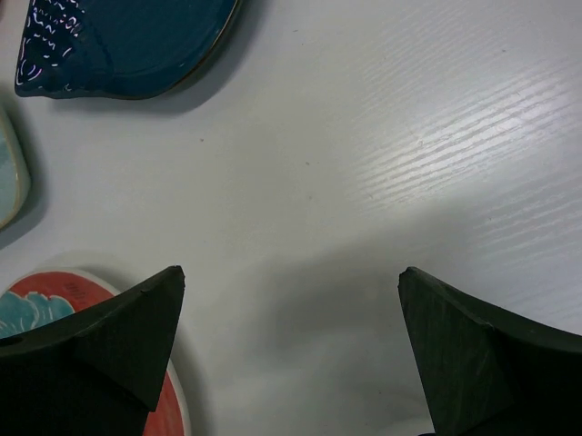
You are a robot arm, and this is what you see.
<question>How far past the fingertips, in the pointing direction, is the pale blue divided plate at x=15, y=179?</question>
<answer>13.7 centimetres.</answer>
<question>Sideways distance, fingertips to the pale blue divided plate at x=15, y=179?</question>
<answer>Left 22.7 centimetres.</answer>
